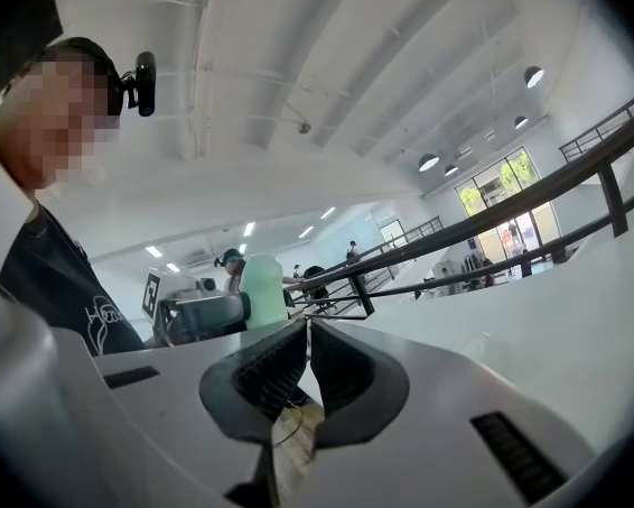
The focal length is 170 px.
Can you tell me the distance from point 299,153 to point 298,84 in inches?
63.18

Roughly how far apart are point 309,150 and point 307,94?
4.722 feet

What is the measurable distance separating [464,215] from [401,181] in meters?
3.177

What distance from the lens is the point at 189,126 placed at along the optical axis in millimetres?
1648

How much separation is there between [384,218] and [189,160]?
6404 mm

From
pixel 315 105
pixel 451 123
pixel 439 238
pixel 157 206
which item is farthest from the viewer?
pixel 451 123

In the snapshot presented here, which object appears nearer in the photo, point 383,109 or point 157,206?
point 157,206

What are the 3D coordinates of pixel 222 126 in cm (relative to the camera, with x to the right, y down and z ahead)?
(-156.5, -209.8, 212.3)

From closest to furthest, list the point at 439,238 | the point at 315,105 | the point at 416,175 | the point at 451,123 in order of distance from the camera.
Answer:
the point at 439,238
the point at 315,105
the point at 451,123
the point at 416,175

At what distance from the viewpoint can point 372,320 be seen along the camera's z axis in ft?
2.678

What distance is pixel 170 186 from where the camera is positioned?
205.6 centimetres

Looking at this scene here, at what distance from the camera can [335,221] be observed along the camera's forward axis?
7108mm

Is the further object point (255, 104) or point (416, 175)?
point (416, 175)

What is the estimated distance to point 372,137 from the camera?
4.013 meters

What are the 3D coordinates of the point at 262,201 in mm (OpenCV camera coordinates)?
(-1011, -974, 2958)

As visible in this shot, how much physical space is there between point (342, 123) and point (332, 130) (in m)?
0.286

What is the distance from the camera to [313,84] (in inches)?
82.14

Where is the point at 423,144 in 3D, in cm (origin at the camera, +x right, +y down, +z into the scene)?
(385.0, -381.8, 475.1)

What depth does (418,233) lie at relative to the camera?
6032 millimetres

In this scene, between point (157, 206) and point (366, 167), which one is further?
point (366, 167)

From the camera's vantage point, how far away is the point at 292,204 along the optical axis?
3.294 m

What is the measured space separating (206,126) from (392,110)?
4.211 meters

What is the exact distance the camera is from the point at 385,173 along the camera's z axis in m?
5.344
